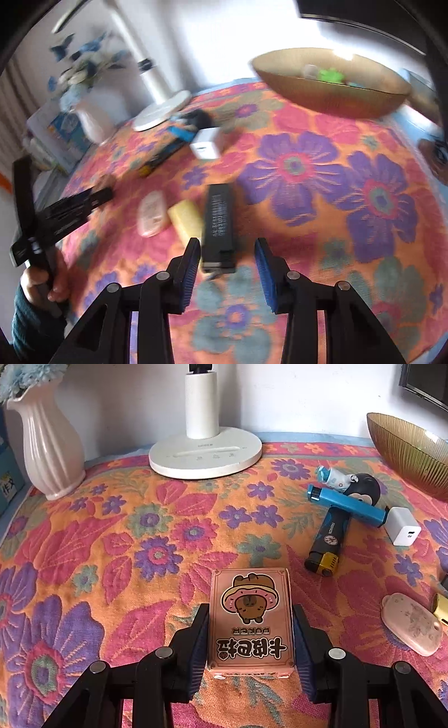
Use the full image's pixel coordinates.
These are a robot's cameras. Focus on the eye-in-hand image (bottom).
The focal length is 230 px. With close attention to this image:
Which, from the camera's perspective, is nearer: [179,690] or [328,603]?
[179,690]

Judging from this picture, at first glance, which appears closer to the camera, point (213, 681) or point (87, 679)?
point (87, 679)

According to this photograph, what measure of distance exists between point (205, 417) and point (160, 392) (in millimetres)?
117

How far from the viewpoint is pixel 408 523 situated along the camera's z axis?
0.152 meters

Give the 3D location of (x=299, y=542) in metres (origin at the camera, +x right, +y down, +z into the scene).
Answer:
(0.060, -0.003, 0.175)

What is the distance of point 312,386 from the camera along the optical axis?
1.073 feet

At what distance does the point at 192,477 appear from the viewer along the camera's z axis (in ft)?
0.800

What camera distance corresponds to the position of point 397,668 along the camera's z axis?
54 millimetres

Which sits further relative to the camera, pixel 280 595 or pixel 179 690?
pixel 280 595

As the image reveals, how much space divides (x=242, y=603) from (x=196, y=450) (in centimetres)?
23.1

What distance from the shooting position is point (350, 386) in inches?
12.70

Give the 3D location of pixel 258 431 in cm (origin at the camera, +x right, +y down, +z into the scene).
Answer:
(6.2, -22.0, 39.2)

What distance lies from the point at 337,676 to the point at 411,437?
50.1 centimetres

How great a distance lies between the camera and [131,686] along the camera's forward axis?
0.215 feet

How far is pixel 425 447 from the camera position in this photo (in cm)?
29.7

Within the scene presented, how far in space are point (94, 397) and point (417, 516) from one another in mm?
516

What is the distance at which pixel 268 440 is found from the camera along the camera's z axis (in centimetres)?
32.5
